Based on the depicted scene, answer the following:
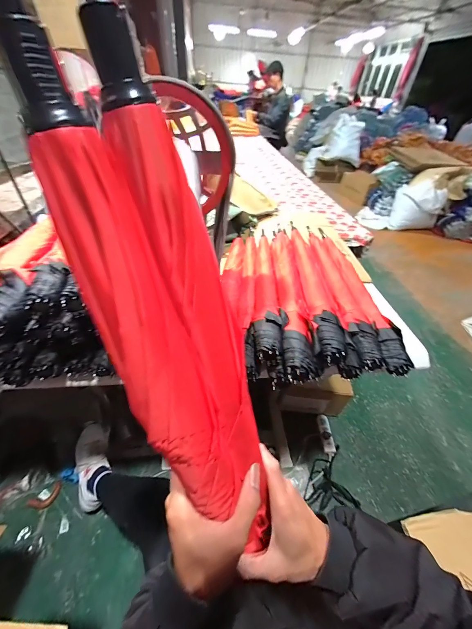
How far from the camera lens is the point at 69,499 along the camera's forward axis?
0.910 meters

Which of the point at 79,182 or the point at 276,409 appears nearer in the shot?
the point at 79,182

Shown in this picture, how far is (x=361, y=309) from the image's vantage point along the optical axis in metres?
0.633

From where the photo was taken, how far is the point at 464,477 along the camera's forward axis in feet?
3.438

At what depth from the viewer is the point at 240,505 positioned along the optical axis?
247 mm

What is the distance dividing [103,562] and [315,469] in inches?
31.97

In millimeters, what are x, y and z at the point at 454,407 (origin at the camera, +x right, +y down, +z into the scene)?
(1105, 469, 1266)

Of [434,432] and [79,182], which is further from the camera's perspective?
[434,432]

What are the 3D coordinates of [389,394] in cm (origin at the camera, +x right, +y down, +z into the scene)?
(80.4, 42.0, 131.2)

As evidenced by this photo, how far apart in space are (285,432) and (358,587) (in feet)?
2.808

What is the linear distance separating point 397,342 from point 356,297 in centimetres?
16.3

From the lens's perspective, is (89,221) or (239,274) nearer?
(89,221)

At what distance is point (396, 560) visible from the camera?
0.951ft

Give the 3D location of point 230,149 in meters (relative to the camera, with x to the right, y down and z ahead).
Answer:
(-0.011, -0.338, 0.510)

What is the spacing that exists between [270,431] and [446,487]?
0.740m

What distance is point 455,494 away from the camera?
100.7 cm

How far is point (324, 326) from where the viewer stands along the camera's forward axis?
20.80 inches

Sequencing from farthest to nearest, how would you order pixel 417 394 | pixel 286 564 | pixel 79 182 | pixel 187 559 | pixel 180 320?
pixel 417 394, pixel 286 564, pixel 187 559, pixel 180 320, pixel 79 182

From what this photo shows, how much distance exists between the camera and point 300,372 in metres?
0.453

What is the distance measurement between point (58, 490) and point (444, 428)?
168.1 cm

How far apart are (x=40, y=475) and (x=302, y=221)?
4.753ft

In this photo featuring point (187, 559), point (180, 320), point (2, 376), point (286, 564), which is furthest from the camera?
point (2, 376)

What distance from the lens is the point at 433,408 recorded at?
126.1 cm
